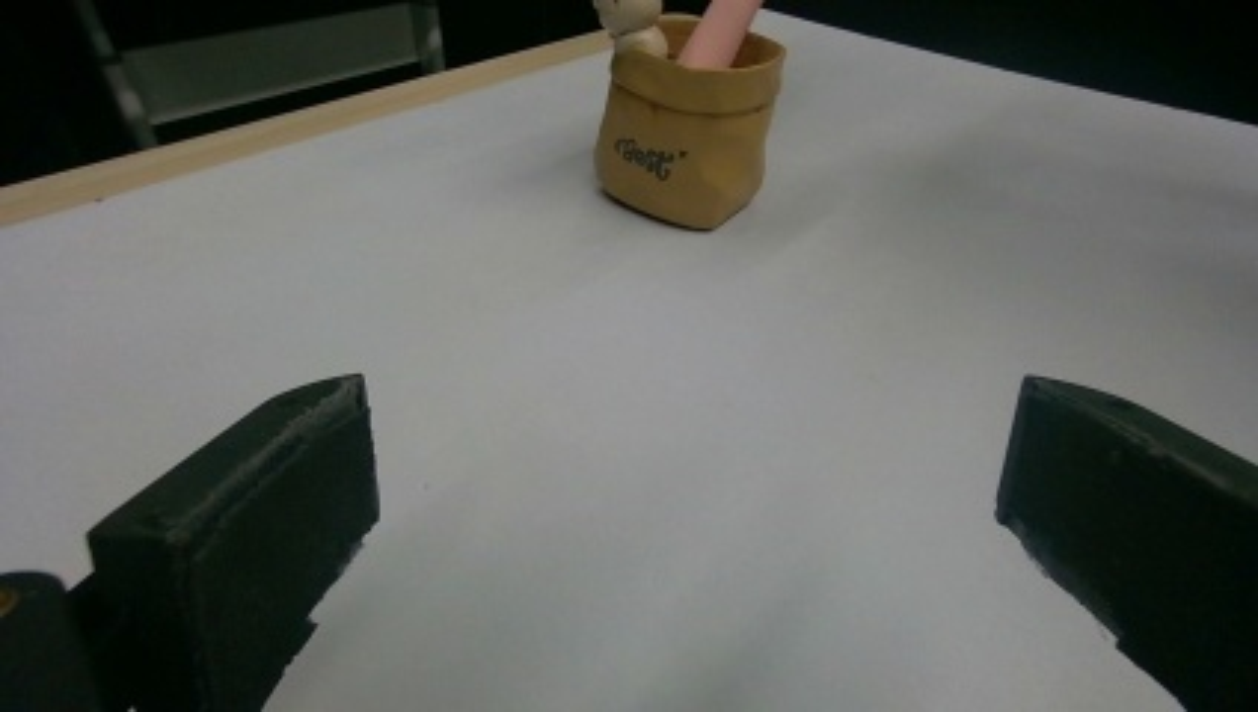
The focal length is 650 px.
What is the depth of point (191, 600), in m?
0.054
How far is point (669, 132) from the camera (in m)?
0.284
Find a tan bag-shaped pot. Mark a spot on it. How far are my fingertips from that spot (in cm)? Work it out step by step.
Where the fingertips would meet: pixel (683, 398), depth ≈ 11.4 cm
Tan bag-shaped pot: pixel (677, 152), depth ≈ 28.8 cm
Forward = object depth − fingertip depth = 28.8 − 11.4 = 17.4 cm
Right of the fingertips ≈ 1.2 cm
Down from the fingertips ≈ -9.8 cm
Total distance = √(forward² + right² + down²) = √(17.4² + 1.2² + (-9.8)²) = 20.0 cm
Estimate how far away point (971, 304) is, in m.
0.285
